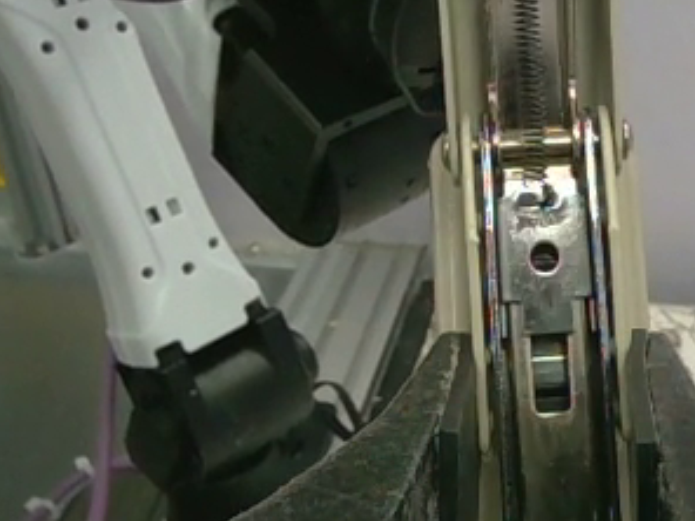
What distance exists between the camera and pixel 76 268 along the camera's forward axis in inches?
33.81

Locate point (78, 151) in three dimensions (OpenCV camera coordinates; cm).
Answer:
(-11.6, -4.9, 49.4)

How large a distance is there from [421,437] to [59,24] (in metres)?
0.420

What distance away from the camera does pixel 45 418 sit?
2.357ft

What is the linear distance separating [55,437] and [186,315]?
228mm

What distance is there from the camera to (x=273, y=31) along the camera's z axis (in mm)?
311

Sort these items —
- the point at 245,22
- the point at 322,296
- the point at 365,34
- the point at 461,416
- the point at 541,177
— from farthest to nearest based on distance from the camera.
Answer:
the point at 322,296
the point at 245,22
the point at 365,34
the point at 541,177
the point at 461,416

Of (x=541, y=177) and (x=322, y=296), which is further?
(x=322, y=296)

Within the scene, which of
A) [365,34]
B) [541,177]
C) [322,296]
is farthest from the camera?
[322,296]

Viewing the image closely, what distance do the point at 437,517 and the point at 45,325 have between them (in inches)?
29.28

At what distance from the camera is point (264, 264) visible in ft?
2.772

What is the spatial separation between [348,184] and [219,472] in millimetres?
269

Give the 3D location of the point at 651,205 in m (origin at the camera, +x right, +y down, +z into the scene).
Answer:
(0.229, -0.042, 0.752)

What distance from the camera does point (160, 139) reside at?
1.657 feet

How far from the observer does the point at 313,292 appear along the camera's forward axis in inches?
31.69

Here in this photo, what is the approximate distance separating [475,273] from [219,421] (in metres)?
0.400

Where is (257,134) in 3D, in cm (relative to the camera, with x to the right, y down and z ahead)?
(-2.6, -3.8, 32.4)

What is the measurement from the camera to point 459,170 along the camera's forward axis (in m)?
0.141

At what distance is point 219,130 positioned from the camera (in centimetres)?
34.4

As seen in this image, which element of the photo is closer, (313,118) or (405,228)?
(313,118)

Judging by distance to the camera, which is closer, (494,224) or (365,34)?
(494,224)

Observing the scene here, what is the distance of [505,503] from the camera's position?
128 mm

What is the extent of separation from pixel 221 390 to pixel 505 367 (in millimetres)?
399
